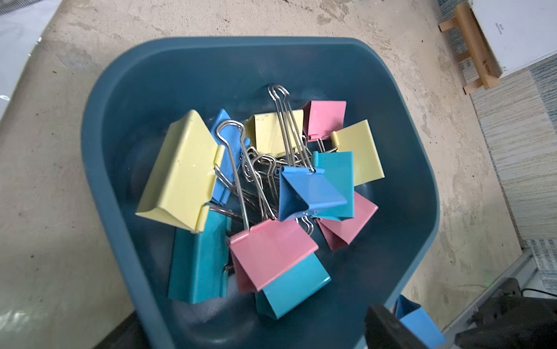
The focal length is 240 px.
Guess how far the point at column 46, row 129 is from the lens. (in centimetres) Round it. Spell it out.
Twelve centimetres.

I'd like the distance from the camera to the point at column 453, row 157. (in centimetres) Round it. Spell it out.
Forty-three centimetres.

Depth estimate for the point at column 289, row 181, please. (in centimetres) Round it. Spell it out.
Fifteen centimetres.

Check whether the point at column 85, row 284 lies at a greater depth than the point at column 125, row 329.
Yep.

